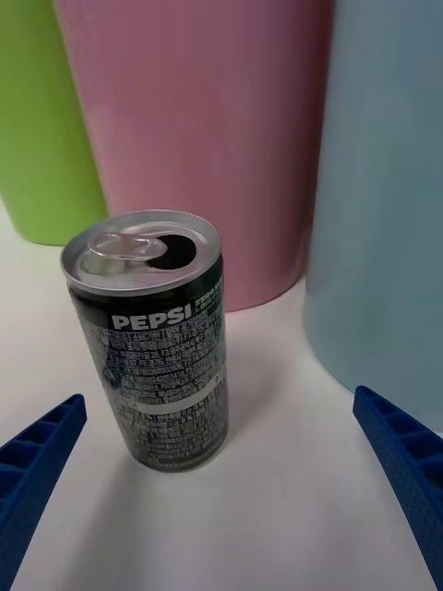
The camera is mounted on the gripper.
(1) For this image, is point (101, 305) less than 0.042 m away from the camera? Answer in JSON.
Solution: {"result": false}
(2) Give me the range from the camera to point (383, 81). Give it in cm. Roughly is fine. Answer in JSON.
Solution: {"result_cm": 12}
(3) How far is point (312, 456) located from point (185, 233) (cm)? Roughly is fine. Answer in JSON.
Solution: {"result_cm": 12}
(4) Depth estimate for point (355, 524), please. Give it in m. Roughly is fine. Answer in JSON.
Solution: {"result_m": 0.14}
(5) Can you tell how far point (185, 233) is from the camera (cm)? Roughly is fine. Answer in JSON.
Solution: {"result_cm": 13}
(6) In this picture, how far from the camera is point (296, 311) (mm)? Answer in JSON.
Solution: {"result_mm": 251}
